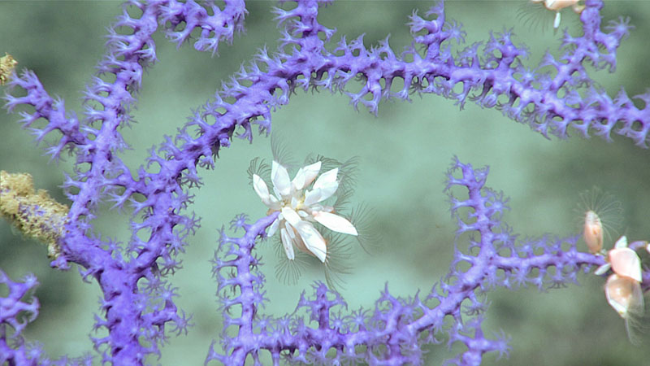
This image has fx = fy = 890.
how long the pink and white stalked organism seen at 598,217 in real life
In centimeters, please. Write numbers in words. three centimetres
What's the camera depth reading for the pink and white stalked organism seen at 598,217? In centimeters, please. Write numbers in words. forty-five centimetres
